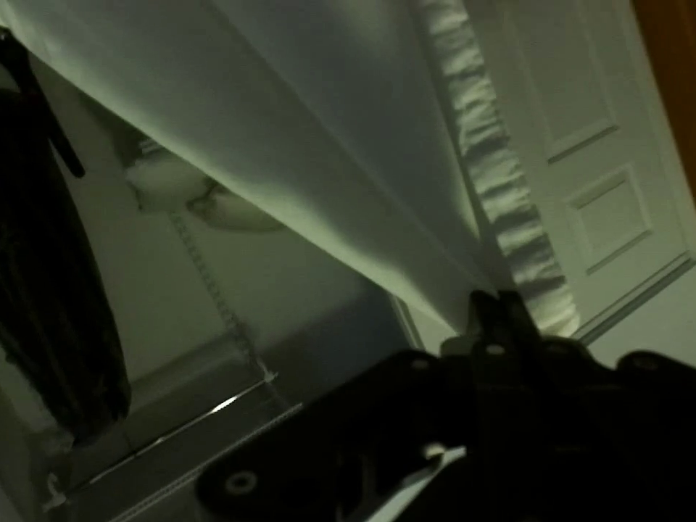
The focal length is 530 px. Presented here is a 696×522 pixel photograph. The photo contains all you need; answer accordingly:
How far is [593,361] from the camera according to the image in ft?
0.39

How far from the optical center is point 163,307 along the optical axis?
5.409ft

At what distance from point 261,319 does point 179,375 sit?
301mm

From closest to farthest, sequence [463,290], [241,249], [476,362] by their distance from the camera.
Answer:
1. [476,362]
2. [463,290]
3. [241,249]

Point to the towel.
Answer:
(333,145)

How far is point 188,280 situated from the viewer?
1.65 m

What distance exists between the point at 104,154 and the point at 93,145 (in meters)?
0.04

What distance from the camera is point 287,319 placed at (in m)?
1.64

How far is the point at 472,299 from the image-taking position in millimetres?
160

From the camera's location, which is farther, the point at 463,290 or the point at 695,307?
the point at 695,307

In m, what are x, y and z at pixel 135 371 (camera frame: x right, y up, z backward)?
(-0.628, -0.330, -1.647)

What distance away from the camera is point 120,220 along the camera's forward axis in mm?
1649

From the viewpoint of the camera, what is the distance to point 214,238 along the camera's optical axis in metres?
1.61

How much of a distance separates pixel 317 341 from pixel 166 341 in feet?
1.47

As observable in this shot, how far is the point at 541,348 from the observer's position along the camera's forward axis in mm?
124

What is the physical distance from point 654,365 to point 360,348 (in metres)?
1.57

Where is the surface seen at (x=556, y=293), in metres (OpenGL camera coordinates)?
(0.066, -0.010, -0.164)

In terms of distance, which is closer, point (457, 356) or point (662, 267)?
point (457, 356)
